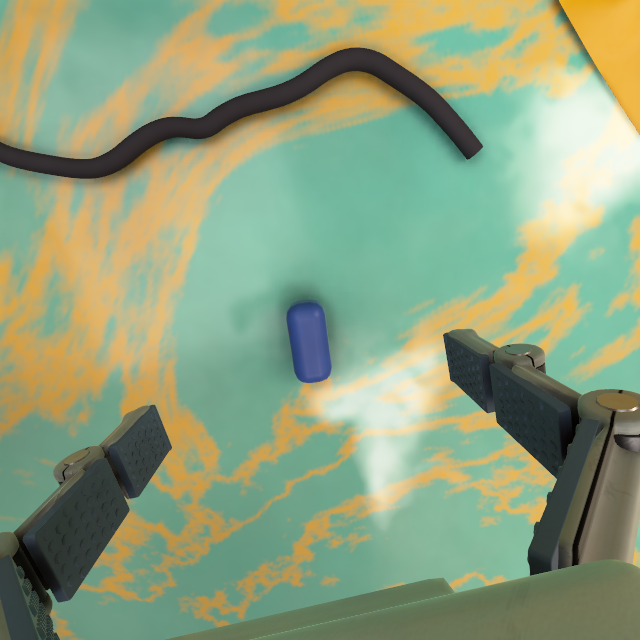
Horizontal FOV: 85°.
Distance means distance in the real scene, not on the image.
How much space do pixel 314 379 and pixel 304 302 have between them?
0.181 feet

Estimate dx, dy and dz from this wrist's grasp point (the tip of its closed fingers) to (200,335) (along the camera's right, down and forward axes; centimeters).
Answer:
(-8.3, -2.2, 9.8)

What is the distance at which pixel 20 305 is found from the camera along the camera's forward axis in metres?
0.254

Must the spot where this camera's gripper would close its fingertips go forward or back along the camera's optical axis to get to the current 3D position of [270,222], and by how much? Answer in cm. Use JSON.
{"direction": "forward", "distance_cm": 8.0}

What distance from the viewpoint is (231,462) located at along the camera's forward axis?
0.292 metres

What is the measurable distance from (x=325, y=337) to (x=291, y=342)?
0.079ft

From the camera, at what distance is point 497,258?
25.9 cm

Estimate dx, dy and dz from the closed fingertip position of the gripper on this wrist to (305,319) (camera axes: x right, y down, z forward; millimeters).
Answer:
(-2, -34, 69)

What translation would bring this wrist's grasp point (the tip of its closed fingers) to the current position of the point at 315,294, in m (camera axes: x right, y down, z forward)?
(0.004, -0.053, 0.093)

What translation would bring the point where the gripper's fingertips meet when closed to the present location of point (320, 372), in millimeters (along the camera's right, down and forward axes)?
(8, 3, 79)

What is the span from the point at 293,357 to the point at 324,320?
34mm

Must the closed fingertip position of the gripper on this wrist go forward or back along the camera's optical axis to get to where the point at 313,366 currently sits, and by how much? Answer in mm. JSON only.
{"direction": "forward", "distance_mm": 77}

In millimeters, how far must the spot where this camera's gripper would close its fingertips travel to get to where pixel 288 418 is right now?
127

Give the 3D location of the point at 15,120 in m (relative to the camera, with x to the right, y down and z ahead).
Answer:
(-0.196, -0.129, 0.225)

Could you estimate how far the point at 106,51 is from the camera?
21.8cm

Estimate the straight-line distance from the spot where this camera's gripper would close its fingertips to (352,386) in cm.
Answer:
11.9

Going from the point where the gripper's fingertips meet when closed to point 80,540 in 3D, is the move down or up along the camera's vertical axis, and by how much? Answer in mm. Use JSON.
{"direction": "down", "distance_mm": 34}

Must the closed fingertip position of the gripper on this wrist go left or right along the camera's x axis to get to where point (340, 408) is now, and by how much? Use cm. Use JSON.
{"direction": "right", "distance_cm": 2.4}

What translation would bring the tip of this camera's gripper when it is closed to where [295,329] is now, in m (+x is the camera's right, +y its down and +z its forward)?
(-0.009, -0.028, 0.071)

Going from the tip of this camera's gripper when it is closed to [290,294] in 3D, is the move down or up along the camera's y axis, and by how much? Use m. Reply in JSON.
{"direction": "up", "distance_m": 0.053}
